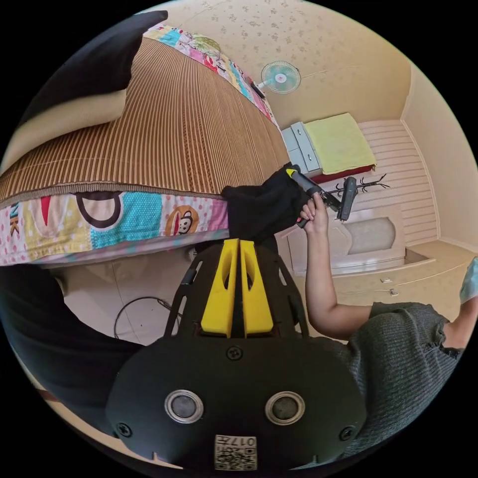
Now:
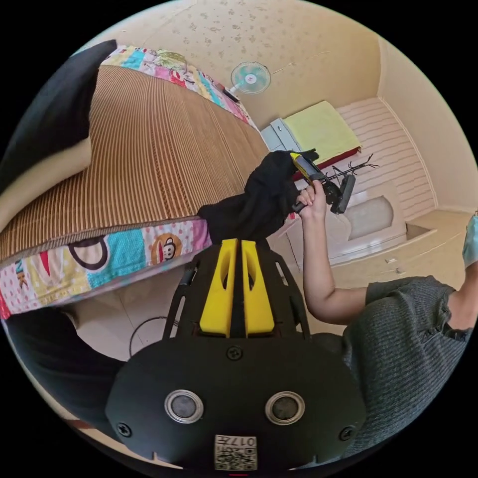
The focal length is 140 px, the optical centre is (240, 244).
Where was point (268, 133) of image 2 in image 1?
[287, 134]
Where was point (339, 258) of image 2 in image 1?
[334, 270]
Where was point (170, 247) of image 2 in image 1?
[187, 221]
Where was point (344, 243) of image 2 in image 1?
[342, 256]
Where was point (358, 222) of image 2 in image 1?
[359, 238]
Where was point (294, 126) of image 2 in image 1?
[314, 132]
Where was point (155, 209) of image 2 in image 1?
[179, 179]
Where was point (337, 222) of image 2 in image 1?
[339, 235]
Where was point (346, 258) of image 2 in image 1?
[341, 271]
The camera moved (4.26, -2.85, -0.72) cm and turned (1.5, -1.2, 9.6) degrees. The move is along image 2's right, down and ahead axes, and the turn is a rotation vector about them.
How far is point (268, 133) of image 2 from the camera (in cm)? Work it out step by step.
Match in image 1: (287, 134)
Lens distortion: too large to triangulate
Depth by eye ≈ 182.6 cm
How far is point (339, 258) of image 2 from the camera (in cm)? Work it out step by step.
Match in image 1: (334, 270)
Lens distortion: too large to triangulate
Depth by eye ≈ 216.3 cm
